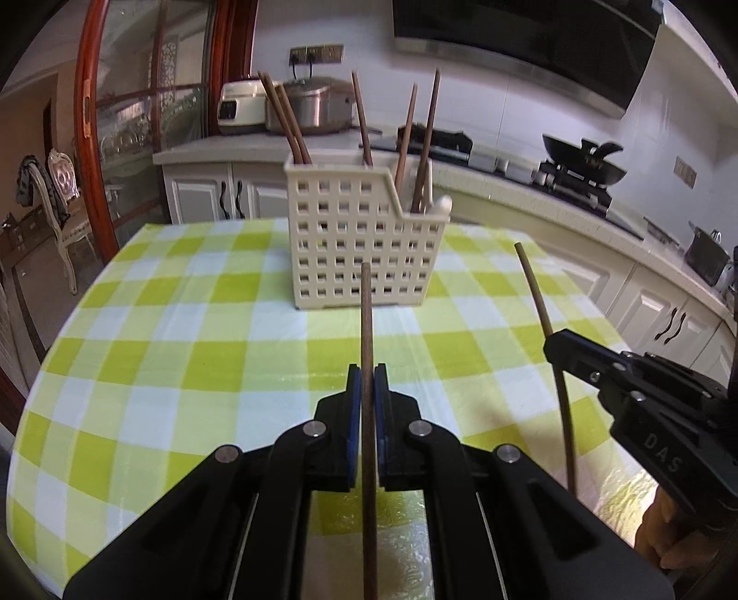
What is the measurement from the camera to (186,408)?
185mm

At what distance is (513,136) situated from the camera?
0.86 meters

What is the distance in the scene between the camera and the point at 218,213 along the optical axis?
0.79 meters

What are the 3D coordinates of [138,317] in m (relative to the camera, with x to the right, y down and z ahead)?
(-0.265, 0.016, 0.249)

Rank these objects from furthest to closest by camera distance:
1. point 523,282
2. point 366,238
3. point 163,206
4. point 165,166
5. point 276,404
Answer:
point 163,206 → point 165,166 → point 523,282 → point 366,238 → point 276,404

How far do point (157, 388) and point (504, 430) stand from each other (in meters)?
0.30

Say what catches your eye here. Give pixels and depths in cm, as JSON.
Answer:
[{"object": "cream basket", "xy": [365, 240], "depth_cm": 24.9}, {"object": "tabletop", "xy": [139, 369], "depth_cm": 20.0}]

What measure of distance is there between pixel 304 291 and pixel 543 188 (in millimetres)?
635

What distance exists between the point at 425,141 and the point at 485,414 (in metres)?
0.28

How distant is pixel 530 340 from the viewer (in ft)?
0.95

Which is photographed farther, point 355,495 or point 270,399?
point 270,399

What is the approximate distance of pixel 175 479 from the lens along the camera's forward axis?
13.9 cm

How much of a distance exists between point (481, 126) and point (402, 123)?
0.32m

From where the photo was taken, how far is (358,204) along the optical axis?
0.23 meters

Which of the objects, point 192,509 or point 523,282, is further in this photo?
point 523,282

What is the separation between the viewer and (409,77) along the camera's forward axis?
2.763 ft

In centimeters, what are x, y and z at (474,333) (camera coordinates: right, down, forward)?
(11.5, 3.2, 29.0)

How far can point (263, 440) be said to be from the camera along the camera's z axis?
0.588 ft
